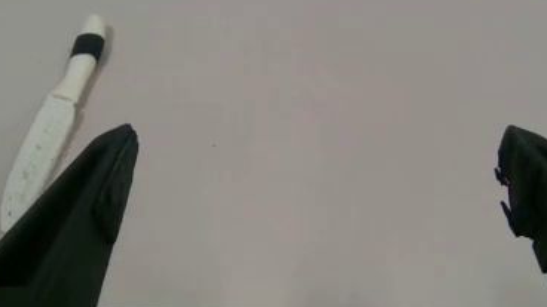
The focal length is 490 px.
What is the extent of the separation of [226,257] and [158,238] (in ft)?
0.14

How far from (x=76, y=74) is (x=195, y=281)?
175mm

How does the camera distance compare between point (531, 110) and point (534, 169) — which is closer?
point (534, 169)

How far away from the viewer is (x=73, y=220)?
0.287 feet

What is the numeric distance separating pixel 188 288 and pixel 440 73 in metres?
0.23

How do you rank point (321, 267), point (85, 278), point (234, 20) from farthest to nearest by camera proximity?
point (234, 20) > point (321, 267) > point (85, 278)

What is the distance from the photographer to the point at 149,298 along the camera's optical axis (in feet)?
0.88

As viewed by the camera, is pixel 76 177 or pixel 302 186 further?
pixel 302 186

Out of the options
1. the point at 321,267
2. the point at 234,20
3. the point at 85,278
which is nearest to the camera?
the point at 85,278

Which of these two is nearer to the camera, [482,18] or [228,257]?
[228,257]

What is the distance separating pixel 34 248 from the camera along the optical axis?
0.280ft

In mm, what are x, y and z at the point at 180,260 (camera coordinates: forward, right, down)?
(275, -52, 60)

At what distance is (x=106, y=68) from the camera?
35.7cm

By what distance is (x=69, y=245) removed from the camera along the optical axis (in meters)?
0.08

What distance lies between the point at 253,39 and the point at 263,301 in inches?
7.85

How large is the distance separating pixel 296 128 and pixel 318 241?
0.264 feet

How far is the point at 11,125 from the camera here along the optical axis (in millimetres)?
327

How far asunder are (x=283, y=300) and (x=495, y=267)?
12.3 centimetres

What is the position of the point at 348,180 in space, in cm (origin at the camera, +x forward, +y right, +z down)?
(30.0, 4.6, 1.7)

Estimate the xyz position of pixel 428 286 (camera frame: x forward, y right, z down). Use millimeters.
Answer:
(269, 87, 75)

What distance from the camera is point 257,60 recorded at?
0.36m

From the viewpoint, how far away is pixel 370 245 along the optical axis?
27.9 centimetres

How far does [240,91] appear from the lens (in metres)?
0.34
